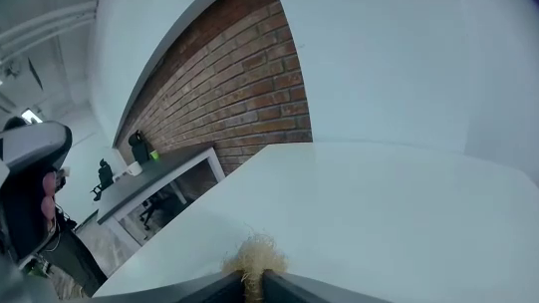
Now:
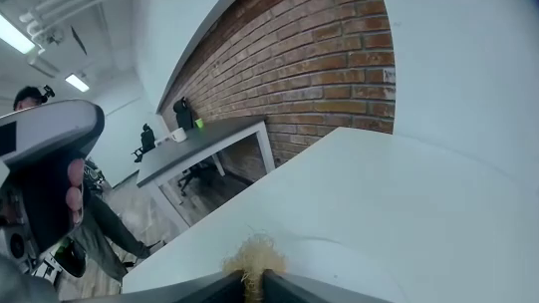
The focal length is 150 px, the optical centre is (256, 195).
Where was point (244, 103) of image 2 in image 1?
[193, 132]
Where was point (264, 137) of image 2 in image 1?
[215, 161]
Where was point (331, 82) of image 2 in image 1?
[263, 105]
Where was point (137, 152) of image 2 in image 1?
[96, 190]
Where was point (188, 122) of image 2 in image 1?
[144, 154]
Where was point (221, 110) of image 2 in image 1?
[174, 140]
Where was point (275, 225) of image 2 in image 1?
[202, 232]
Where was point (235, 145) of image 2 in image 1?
[191, 171]
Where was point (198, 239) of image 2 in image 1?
[147, 254]
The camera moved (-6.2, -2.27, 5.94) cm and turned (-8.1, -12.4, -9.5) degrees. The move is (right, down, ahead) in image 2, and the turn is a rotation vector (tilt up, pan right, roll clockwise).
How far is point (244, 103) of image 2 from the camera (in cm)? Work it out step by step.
In image 1: (193, 132)
Lens distortion: too large to triangulate
Depth ≈ 93.0 cm
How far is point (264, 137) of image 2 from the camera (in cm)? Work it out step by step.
In image 1: (215, 161)
Lens distortion: small
Corrected for the turn = (215, 161) rotated by (8.1, 12.4, 9.5) degrees = (255, 135)
Parallax in x = 255 - 264 = -9 px, too small to triangulate
Depth ≈ 91.7 cm
